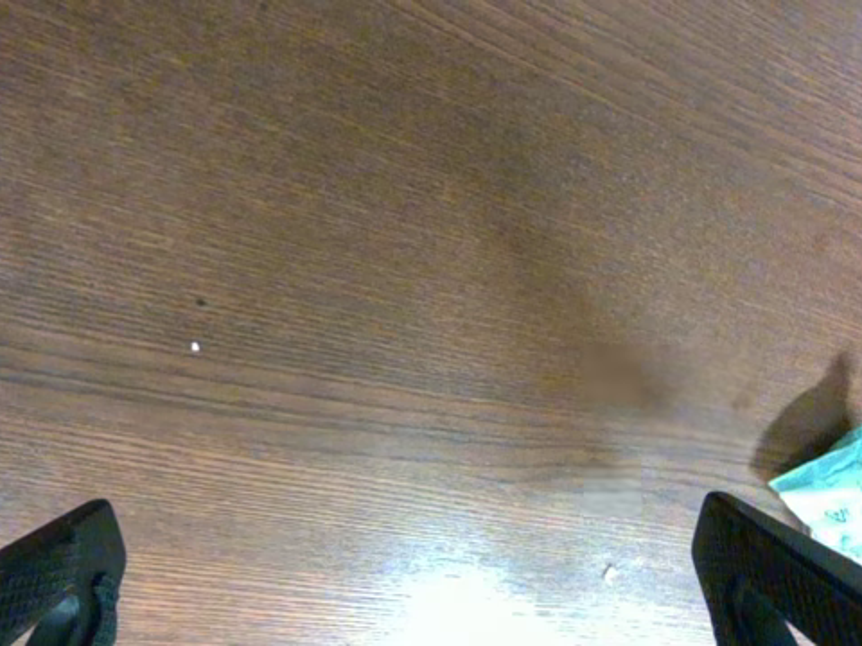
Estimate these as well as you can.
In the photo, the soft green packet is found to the right of the gripper.
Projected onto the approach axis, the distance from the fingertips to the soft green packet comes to 0.153 metres.
